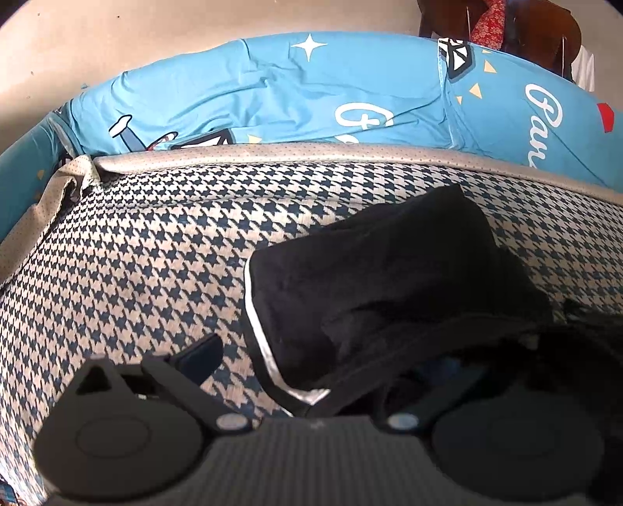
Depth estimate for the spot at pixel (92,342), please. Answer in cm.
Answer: 21.2 cm
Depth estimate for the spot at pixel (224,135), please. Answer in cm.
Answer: 37.8 cm
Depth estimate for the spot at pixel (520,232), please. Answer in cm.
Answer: 26.9 cm
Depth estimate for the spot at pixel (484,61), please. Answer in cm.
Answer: 28.3 cm
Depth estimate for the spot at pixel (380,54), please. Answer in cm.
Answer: 30.5 cm
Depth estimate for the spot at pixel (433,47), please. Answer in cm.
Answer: 29.0 cm
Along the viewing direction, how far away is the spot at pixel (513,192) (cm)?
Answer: 31.3 cm
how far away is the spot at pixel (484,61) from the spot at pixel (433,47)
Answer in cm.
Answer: 8.0 cm
